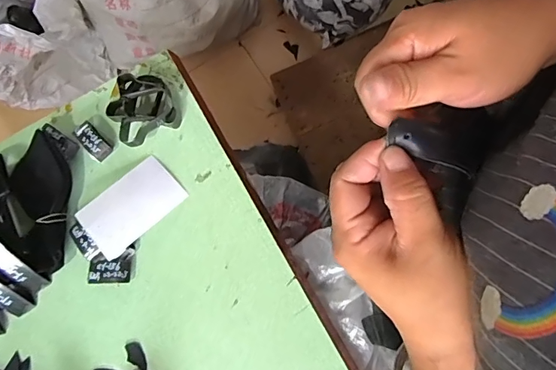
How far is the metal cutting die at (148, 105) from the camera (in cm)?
73.9
